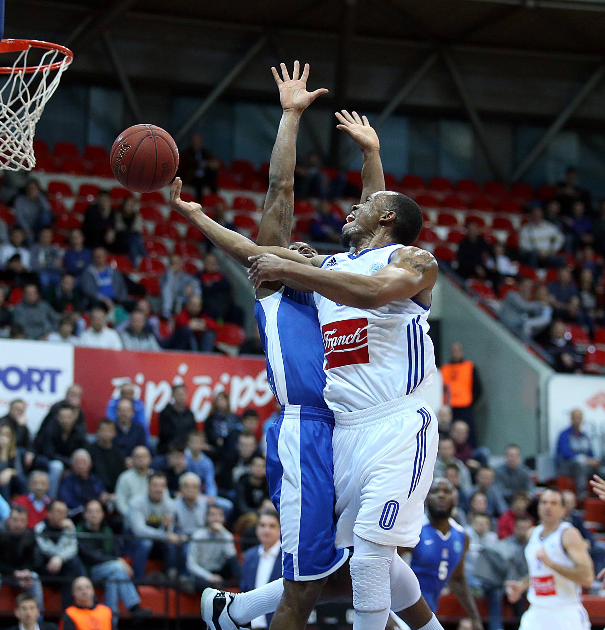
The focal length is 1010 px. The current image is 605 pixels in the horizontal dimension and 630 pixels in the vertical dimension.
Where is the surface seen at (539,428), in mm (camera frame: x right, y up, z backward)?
(3202, -1536, -13586)

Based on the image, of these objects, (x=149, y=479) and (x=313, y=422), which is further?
(x=149, y=479)

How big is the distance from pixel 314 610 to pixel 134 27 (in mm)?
14269

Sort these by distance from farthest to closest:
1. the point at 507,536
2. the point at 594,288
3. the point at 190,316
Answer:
1. the point at 594,288
2. the point at 190,316
3. the point at 507,536

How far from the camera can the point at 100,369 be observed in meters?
11.4

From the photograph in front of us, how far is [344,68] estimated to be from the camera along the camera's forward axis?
19.0 metres

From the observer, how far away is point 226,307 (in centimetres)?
1420

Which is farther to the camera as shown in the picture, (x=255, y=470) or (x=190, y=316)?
(x=190, y=316)

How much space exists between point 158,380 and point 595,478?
23.3 feet

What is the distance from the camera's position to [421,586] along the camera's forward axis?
7.09 meters

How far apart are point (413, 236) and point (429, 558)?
118 inches

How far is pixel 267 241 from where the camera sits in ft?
16.6

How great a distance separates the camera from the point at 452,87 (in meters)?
21.7

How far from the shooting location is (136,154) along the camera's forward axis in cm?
523

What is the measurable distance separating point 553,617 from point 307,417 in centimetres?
390

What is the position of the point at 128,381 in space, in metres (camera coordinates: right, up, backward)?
(-1.98, -0.76, -11.47)

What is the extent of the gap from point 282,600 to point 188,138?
16659 mm

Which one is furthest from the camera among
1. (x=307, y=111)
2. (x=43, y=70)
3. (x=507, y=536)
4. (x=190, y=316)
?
(x=307, y=111)

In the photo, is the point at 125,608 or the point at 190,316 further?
the point at 190,316

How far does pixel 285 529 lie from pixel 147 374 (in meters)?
7.25

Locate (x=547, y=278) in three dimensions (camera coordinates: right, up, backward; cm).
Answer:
(419, 62, -1725)

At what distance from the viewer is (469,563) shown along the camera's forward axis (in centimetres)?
1016

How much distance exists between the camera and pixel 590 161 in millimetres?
22578
